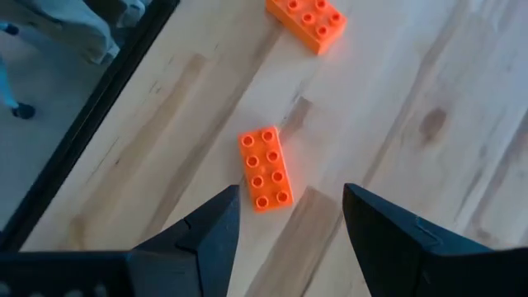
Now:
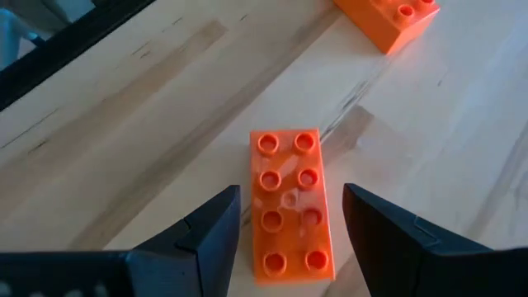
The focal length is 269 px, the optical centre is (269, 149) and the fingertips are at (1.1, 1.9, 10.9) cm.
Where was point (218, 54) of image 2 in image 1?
[205, 80]
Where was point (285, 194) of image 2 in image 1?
[261, 167]
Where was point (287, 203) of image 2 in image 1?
[263, 172]
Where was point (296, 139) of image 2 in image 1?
[263, 136]
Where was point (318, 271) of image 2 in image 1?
[284, 202]
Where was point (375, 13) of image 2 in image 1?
[303, 31]
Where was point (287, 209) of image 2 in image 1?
[264, 175]
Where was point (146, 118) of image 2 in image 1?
[172, 134]
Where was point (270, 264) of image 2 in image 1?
[260, 203]
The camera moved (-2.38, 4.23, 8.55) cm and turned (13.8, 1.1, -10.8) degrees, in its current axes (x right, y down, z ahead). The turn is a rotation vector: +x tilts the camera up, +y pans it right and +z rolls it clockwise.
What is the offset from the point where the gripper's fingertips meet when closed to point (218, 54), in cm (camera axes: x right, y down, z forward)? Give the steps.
In image 1: (205, 80)
Lens distortion: small
Corrected for the turn = (205, 80) rotated by (-13.8, -1.1, 10.8) degrees = (210, 135)
Disparity in y = 135 - 54 = 81 px
Pixels from centre = 135 - 149 = -14 px
Depth = (focal length * move down - pixels from centre * move ahead) / disparity = (269 * 4.23 - (-14) * 8.55) / 81 = (1137.87 - (-119.7)) / 81 = 1257.57 / 81 = 15.5 cm
Right of the camera = (x - centre x) * depth / focal length = (218 - 269) * 15.5 / 269 = -2.9 cm
Down from the camera = (y - centre y) * depth / focal length = (54 - 149) * 15.5 / 269 = -5.5 cm
Offset = (right, down, depth) - fingertips = (-2.9, -5.5, 15.5) - (1.1, 1.9, 10.9) = (-4.0, -7.4, 4.6) cm
Between the fingers? no
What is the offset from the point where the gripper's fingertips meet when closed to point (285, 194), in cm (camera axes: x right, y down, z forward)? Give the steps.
In image 1: (261, 167)
Lens distortion: small
Corrected for the turn = (261, 167) rotated by (-13.8, -1.1, 10.8) degrees = (246, 232)
Disparity in x = 246 - 285 = -39 px
Pixels from centre = 246 - 269 = -23 px
Depth = (focal length * move right - pixels from centre * move ahead) / disparity = (269 * (-2.38) - (-23) * 8.55) / (-39) = (-640.22 - (-196.65)) / (-39) = -443.57 / (-39) = 11.4 cm
Right of the camera = (x - centre x) * depth / focal length = (285 - 269) * 11.4 / 269 = 0.7 cm
Down from the camera = (y - centre y) * depth / focal length = (194 - 149) * 11.4 / 269 = 1.9 cm
Offset = (right, down, depth) - fingertips = (0.7, 1.9, 11.4) - (1.1, 1.9, 10.9) = (-0.4, 0.0, 0.5) cm
Between the fingers? yes
